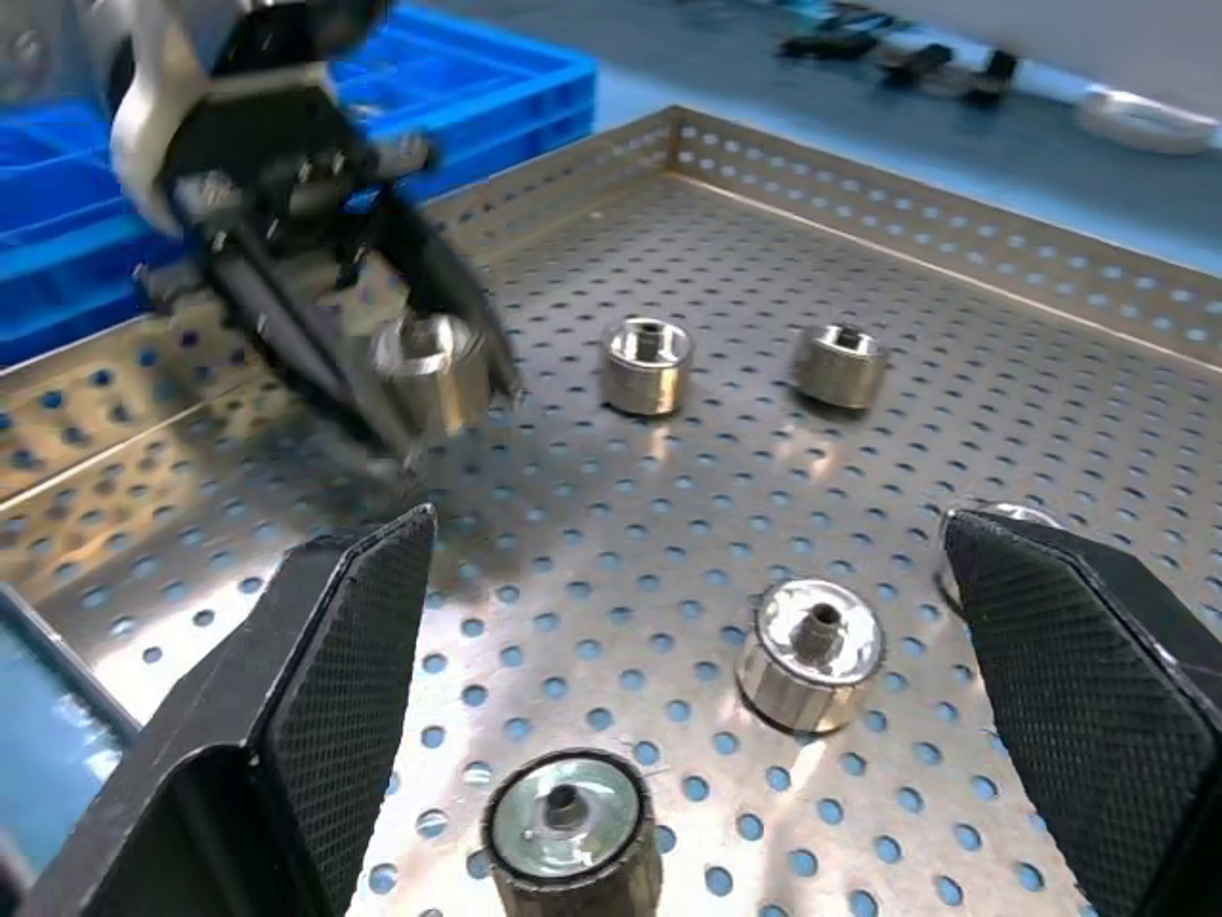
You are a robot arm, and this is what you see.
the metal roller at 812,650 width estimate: 3.2 centimetres.
